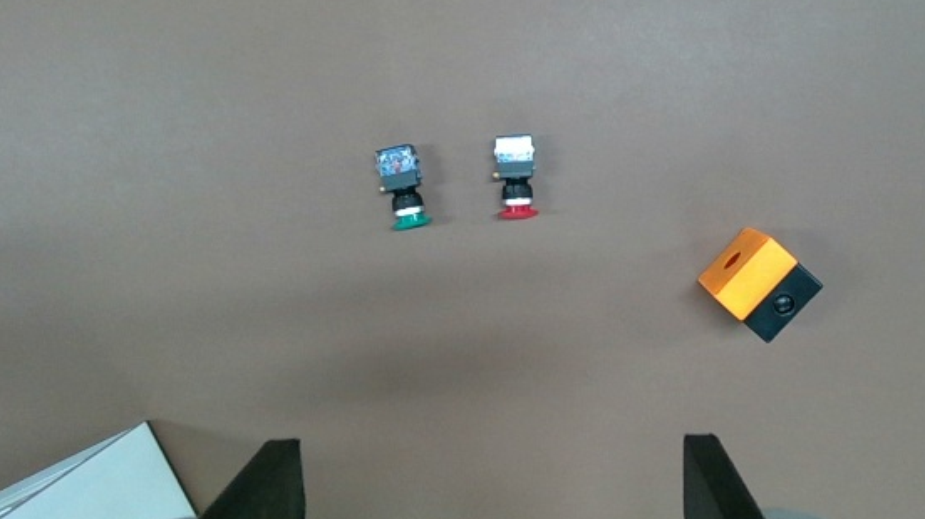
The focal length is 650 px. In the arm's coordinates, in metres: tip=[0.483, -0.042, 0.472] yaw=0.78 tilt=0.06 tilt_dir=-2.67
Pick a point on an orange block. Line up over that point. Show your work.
Orange block: at (754, 263)
Spot straight below the gripper: (550, 224)
Offset right in the picture ~ 0.180 m
Offset up in the picture ~ -0.026 m
Picture right, in the arm's axes = (cos(yaw), sin(yaw)) = (cos(0.78), sin(0.78)) = (0.711, 0.703)
Picture up, in the arm's axes = (-sin(yaw), cos(yaw)) = (-0.703, 0.711)
Move = offset right * picture right + offset up * picture up = 0.180 * (0.711, 0.703) + (-0.026) * (-0.703, 0.711) = (0.146, 0.108) m
New position = tip + move = (0.483, -0.042) + (0.146, 0.108) = (0.629, 0.066) m
Length of the move = sqrt(0.146**2 + 0.108**2) = 0.182 m
Lined up before moving (within 0.02 m)? 0.182 >= 0.02, so no
